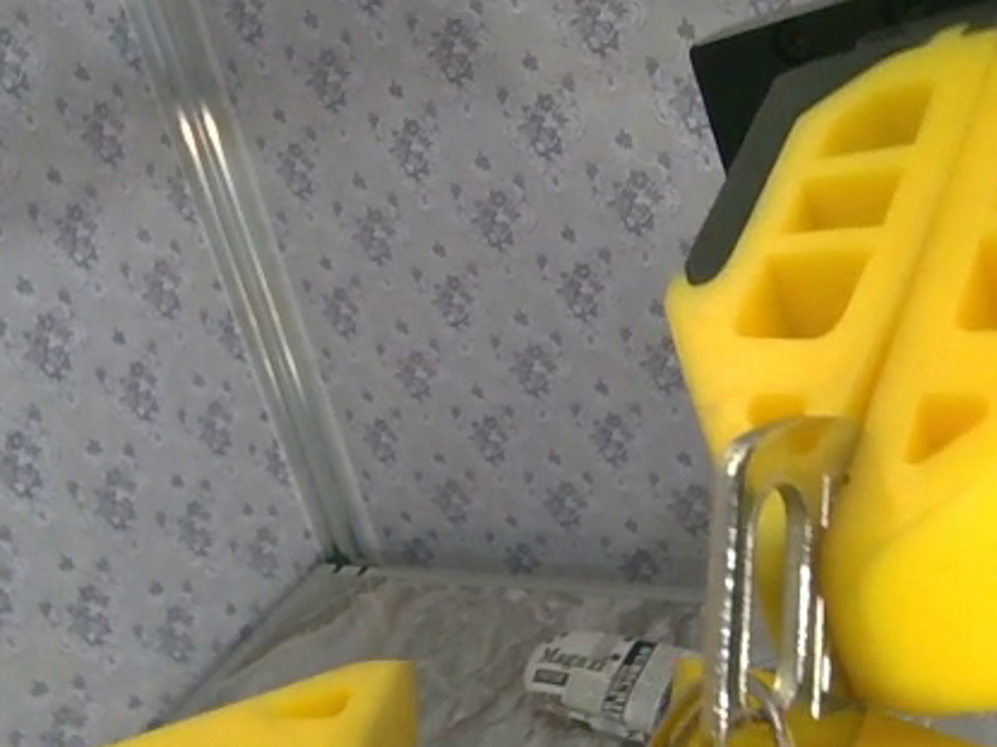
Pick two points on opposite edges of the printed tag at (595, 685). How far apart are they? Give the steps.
Actual size ≈ 6.1 cm
Endpoints: (581, 724), (616, 635)
Size in pixels = √((616 − 581)² + (724 − 635)²) = 96 px
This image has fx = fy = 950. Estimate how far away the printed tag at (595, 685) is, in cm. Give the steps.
Depth = focal length × actual size / size in pixels = 950 × 6.1 / 96 = 60.4 cm
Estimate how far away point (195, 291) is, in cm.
80.3
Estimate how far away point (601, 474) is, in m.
0.799
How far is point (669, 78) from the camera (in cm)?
63.8
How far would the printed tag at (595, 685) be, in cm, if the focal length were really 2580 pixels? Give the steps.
Depth = focal length × actual size / size in pixels = 2580 × 6.1 / 96 = 163.9 cm
